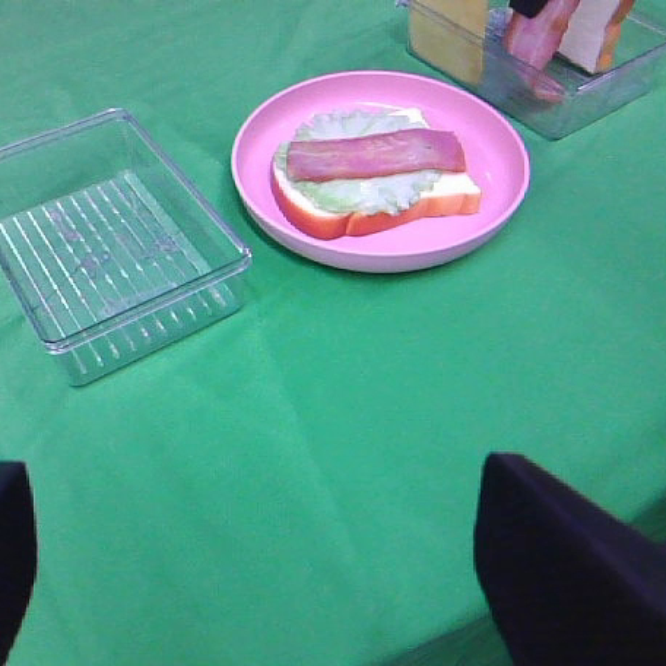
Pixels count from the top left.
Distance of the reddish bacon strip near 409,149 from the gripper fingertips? The reddish bacon strip near 409,149 is 43.8cm away.
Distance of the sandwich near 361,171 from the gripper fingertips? The sandwich near 361,171 is 41.9cm away.
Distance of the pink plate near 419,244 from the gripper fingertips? The pink plate near 419,244 is 40.2cm away.
